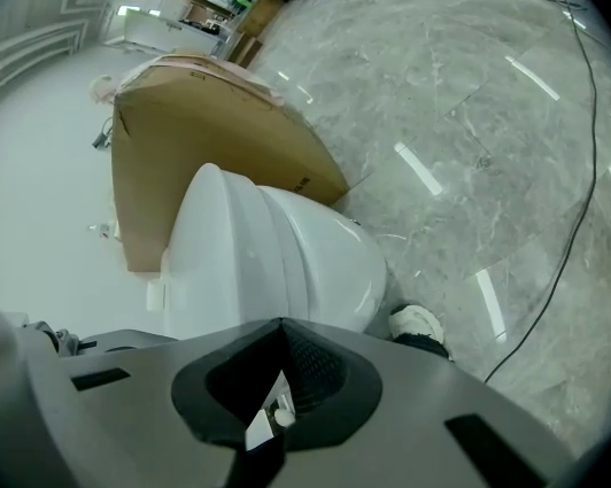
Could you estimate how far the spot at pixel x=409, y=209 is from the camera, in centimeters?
47.6cm
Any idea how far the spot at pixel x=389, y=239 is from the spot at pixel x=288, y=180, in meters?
0.349m
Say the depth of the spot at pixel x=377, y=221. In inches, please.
21.3in
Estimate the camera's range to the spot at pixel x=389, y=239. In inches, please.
20.3in
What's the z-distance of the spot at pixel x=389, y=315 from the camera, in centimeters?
47.5cm
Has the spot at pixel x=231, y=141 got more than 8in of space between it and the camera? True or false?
True
